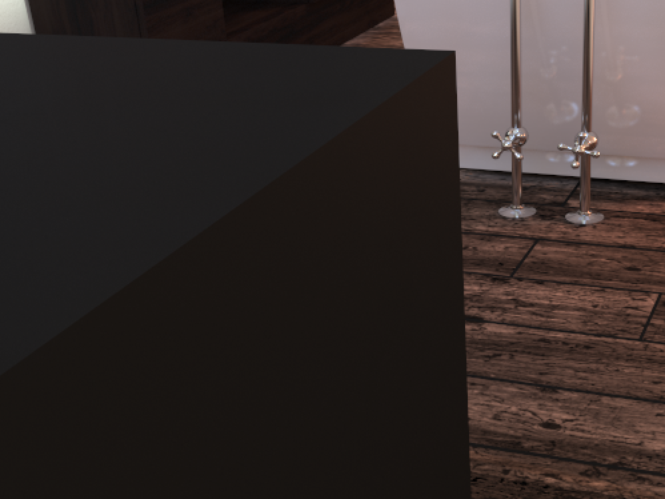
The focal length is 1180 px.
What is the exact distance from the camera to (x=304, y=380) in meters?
0.68

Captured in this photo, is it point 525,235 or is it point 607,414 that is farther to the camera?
point 525,235

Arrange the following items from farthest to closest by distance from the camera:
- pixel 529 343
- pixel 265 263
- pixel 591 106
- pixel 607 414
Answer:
pixel 591 106 → pixel 529 343 → pixel 607 414 → pixel 265 263

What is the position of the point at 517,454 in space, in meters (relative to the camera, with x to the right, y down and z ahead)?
(0.28, 0.31, 1.77)

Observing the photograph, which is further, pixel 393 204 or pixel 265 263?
pixel 393 204

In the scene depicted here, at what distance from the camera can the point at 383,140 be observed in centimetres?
75

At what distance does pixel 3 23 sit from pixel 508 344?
184cm

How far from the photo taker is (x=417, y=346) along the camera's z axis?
85 cm

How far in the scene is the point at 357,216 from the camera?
72 cm

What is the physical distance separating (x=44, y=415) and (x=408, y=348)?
41 centimetres

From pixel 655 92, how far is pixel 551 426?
104 centimetres

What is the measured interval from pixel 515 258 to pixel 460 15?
0.57m

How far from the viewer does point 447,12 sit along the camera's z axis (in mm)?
2647

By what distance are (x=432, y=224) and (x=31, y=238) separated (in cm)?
36

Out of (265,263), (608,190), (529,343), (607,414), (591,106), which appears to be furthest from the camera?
(608,190)

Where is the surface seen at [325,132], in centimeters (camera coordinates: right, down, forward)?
(0, -7, 69)

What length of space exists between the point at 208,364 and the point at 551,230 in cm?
210

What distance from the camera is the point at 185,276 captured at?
543mm

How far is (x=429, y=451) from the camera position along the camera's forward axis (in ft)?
2.99

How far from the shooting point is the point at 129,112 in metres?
0.75

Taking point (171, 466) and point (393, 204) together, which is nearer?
point (171, 466)

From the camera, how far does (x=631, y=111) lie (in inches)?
104

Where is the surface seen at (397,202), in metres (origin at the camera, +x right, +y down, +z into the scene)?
(0.04, -0.03, 0.78)
